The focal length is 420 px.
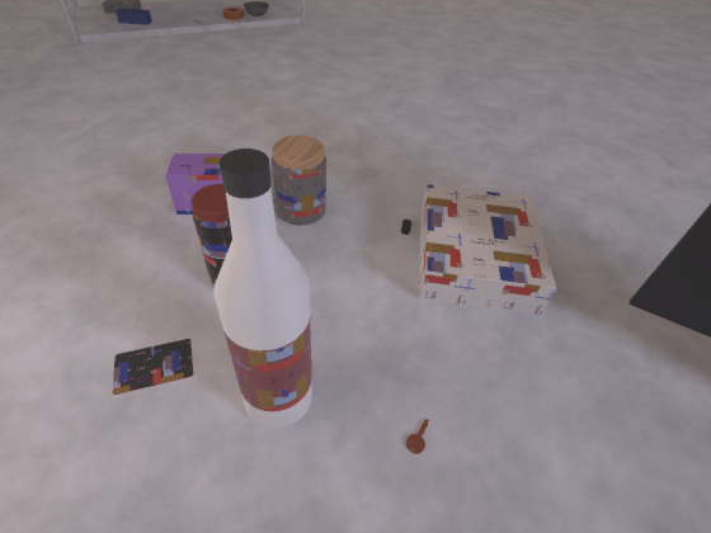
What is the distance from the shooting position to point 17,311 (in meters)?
0.526

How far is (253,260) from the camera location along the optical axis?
29.3 centimetres

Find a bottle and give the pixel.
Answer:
(263, 298)

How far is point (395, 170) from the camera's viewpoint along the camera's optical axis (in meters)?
0.802

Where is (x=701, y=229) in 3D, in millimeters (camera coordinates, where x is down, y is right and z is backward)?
(-36, 332, -416)

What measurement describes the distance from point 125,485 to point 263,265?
280 mm

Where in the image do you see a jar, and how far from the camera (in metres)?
(299,179), 0.606 metres

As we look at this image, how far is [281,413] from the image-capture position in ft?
1.386

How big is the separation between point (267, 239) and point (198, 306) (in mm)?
309

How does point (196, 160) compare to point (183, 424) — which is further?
point (196, 160)

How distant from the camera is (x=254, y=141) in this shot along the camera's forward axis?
84.5 cm

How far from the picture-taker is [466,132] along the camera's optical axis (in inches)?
36.32

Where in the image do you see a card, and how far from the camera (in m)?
(152, 366), 0.485 m

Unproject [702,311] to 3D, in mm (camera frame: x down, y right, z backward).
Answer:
(49, 373, -464)

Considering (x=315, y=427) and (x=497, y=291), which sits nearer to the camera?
(x=315, y=427)

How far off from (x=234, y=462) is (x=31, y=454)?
0.201 metres

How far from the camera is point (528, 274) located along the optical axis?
0.550 metres

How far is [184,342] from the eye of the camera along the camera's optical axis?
0.511 m

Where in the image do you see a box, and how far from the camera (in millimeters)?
(483, 251), 575 millimeters

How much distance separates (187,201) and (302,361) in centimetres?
39.8

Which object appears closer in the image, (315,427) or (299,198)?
(315,427)
